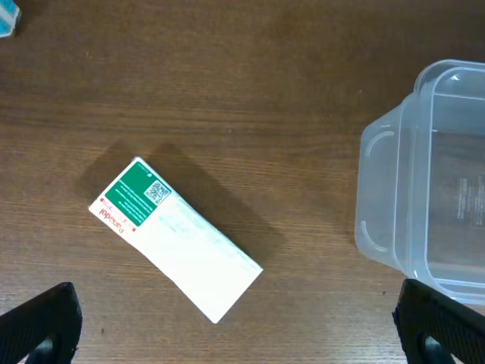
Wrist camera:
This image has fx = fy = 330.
What's the minimum gripper opening that fits around the green label? Tell me briefly.
Close to 32 millimetres.
In three-dimensional space, how far apart are the container @ (459, 215) and the green label @ (137, 192)? Tell me briefly.
Looks like 263 millimetres.
How far into the scene is the green label, counting from the camera? Tell me briefly.
I'd estimate 229 millimetres.
